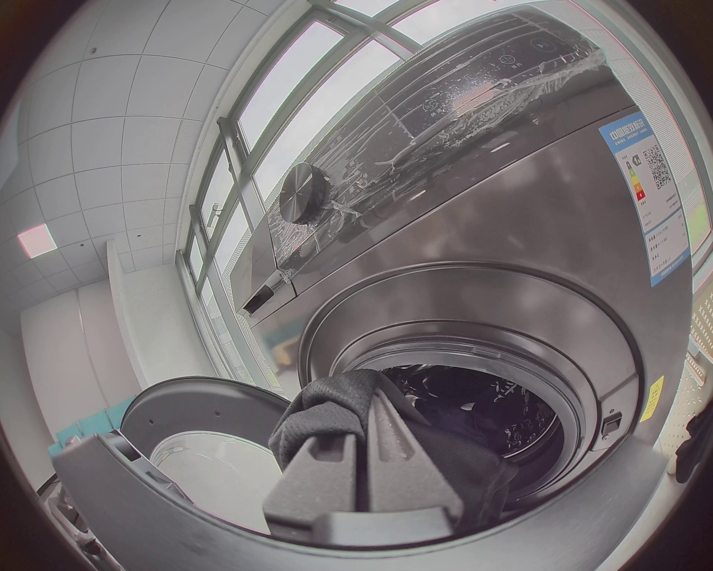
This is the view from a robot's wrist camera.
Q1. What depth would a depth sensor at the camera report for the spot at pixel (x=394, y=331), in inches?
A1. About 7.1 inches

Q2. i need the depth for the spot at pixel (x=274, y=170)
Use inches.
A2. About 50.5 inches

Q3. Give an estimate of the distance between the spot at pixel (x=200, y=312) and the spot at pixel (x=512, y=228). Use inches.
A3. About 147.4 inches

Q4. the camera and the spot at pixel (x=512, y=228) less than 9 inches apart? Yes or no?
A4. Yes

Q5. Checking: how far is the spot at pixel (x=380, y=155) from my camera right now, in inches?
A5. About 5.0 inches

